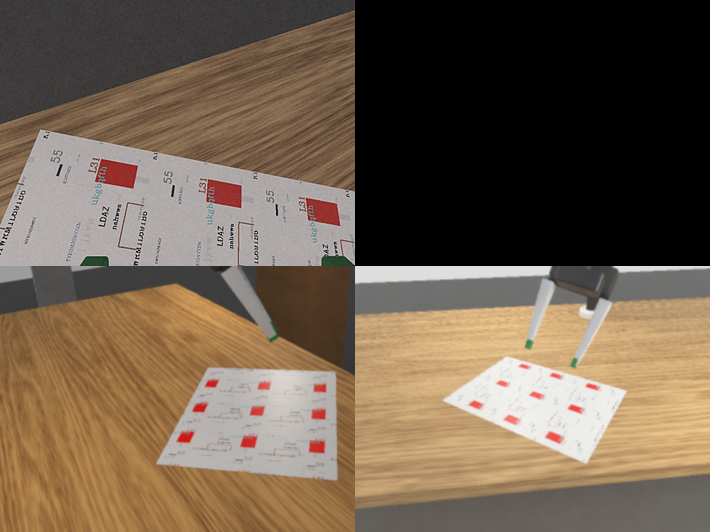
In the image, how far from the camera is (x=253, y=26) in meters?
1.34

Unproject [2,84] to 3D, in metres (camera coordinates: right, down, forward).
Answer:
(-0.582, -0.162, 0.939)

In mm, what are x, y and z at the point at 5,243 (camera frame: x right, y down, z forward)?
(-107, 68, 175)

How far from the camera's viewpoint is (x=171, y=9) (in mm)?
1279

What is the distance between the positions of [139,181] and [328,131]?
186 mm

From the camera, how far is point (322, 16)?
1.49 metres

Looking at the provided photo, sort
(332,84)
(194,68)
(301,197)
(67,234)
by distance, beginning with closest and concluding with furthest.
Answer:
(67,234) → (301,197) → (194,68) → (332,84)

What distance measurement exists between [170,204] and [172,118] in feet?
0.24

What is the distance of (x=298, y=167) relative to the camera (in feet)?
0.80

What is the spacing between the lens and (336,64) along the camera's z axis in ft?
1.05

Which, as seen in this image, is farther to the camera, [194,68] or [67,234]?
[194,68]

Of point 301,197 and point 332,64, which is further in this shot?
point 332,64

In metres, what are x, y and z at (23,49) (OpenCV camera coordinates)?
(-0.557, -0.302, 1.020)

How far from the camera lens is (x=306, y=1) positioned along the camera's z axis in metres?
1.53

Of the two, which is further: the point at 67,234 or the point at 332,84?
the point at 332,84

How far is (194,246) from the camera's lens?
19.6cm

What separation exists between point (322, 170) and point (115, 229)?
0.595ft

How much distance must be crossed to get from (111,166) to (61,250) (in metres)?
0.06

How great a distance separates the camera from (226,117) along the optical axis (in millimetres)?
254

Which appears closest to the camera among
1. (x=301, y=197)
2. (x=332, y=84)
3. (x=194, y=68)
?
(x=301, y=197)

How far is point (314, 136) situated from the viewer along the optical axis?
0.865 feet

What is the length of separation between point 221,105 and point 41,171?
0.519 ft
